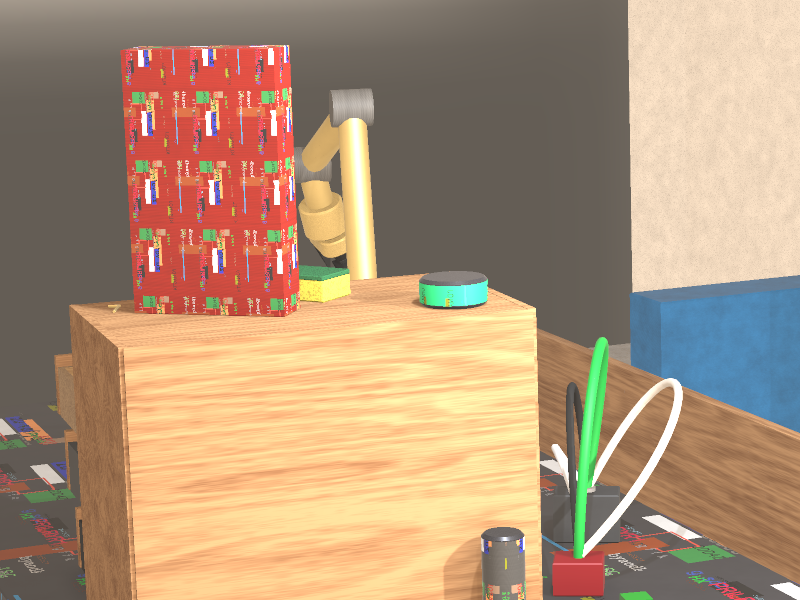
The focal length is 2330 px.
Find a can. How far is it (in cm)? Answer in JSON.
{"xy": [453, 290], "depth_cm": 284.8}
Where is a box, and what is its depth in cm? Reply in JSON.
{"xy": [211, 180], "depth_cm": 284.0}
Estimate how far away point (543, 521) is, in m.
3.36
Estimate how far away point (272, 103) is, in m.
2.80
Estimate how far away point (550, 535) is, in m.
3.29
